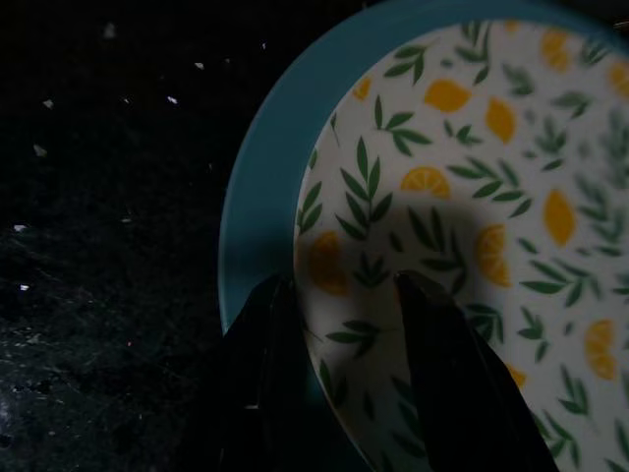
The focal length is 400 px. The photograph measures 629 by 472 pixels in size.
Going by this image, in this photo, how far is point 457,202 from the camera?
0.445 ft

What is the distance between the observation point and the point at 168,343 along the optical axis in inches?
4.53

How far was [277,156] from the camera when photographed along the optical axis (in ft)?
0.38

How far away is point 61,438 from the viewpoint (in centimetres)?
10.3

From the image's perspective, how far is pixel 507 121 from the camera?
5.83 inches

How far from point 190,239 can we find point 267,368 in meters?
0.06

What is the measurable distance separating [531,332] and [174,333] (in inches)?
4.56

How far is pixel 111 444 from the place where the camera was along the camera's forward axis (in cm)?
10.6

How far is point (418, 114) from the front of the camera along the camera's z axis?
0.451 feet

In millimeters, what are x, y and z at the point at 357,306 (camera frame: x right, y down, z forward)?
(11, 22, 117)

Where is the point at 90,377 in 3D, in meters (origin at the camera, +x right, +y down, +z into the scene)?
(-0.063, 0.040, 0.108)

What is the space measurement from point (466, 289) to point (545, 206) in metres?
0.05

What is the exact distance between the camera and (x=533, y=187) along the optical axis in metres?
0.14

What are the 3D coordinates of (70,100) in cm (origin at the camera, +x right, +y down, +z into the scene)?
(-7.8, -4.1, 12.2)

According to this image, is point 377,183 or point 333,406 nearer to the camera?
point 333,406

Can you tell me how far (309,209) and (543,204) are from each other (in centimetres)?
9.0

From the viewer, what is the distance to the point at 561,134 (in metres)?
0.15

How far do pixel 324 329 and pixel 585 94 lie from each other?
14.1 centimetres

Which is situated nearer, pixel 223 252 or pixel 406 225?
pixel 223 252

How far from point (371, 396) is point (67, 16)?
0.15 metres

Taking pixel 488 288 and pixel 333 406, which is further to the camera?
pixel 488 288
